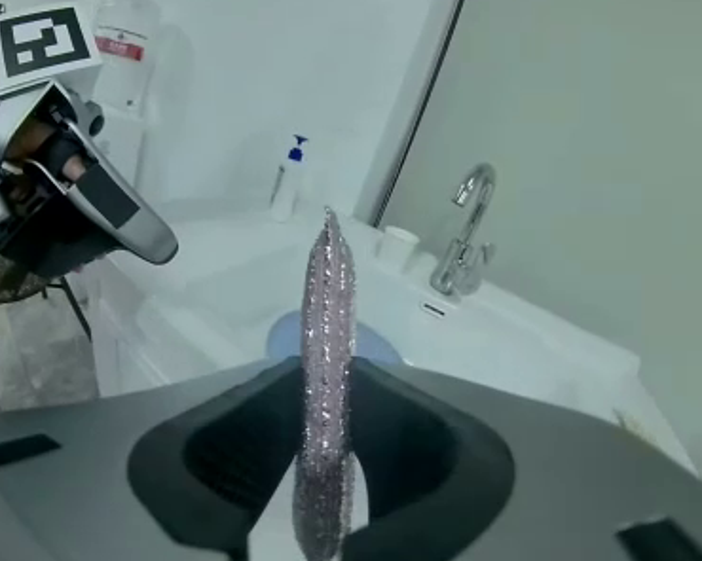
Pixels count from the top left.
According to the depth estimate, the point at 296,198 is 62.6 cm from the camera.
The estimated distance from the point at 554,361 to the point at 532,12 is 84.4 cm.
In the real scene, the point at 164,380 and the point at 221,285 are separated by 15.4 cm, point to point.
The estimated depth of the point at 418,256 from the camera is 63.7 cm.
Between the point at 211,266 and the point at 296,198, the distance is 29.9 cm.
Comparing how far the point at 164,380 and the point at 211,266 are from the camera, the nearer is the point at 164,380.
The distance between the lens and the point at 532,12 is 47.5 cm.
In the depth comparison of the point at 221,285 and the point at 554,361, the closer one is the point at 221,285.
